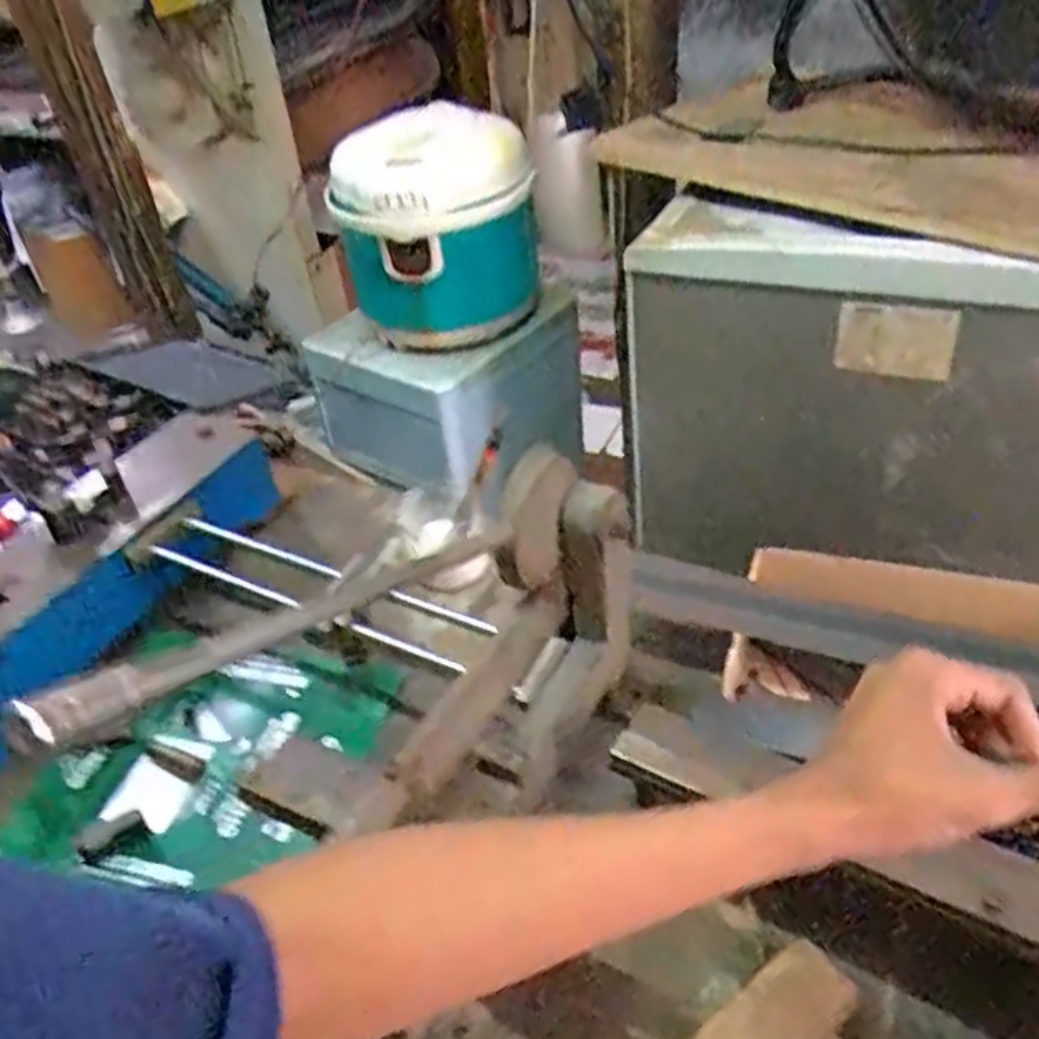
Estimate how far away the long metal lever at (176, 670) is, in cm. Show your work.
Edge pixels: (3, 733), (509, 538)
Physical span ≈ 30.2 cm
Span in the image = √((509 - 3)² + (733 - 538)²) = 542 px
Focal length ≈ 900 px
Distance from the camera = focal length · physical span / span in the image = 900 · 30.2 / 542 = 50.1 cm
